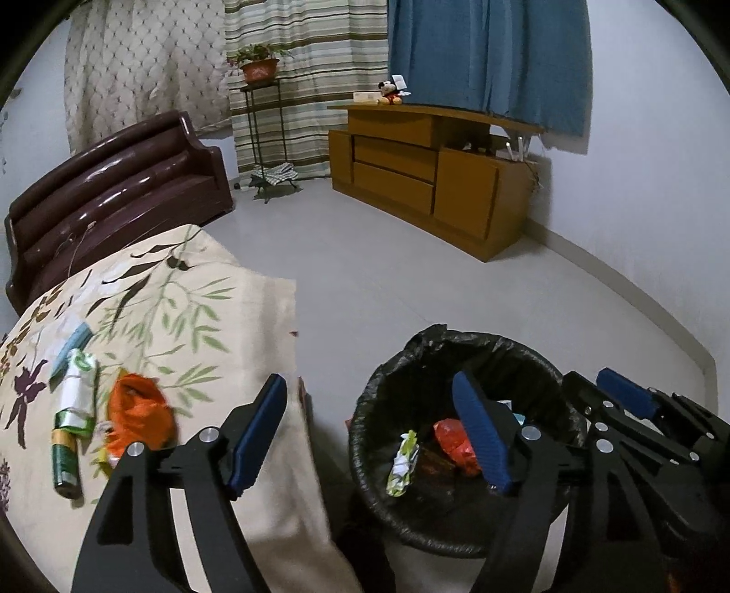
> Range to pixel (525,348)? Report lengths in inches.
11.5 in.
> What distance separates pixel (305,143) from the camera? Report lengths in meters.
2.024 m.
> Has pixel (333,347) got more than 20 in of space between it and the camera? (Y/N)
Y.
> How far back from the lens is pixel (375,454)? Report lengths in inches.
10.1 in.
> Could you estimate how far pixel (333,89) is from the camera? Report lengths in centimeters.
173.6 cm.
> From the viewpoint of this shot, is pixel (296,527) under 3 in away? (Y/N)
N.
